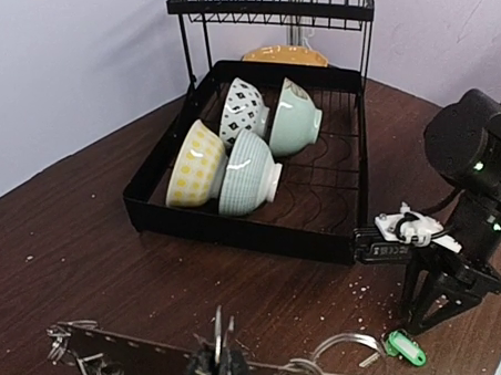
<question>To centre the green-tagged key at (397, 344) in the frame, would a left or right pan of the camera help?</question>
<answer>right</answer>
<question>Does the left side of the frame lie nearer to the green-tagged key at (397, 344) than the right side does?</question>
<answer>no</answer>
